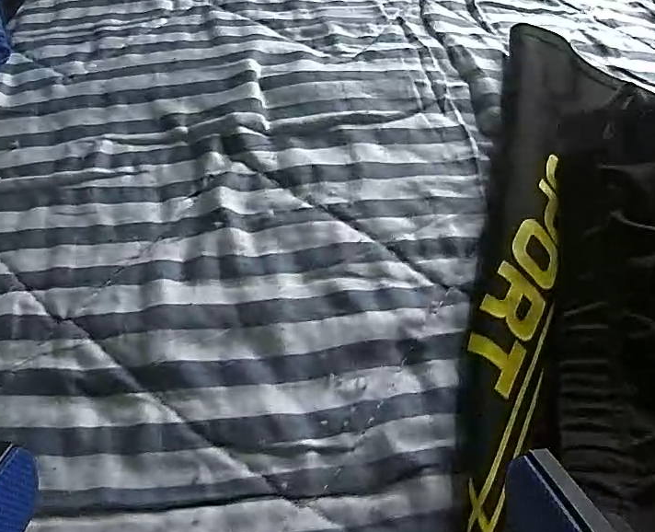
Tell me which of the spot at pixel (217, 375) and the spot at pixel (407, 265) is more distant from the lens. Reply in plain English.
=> Between the spot at pixel (217, 375) and the spot at pixel (407, 265), the object deeper in the scene is the spot at pixel (407, 265).
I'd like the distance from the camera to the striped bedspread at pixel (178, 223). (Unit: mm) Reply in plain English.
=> The striped bedspread at pixel (178, 223) appears at a camera distance of 231 millimeters.
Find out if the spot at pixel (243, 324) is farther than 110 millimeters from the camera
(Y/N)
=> Y
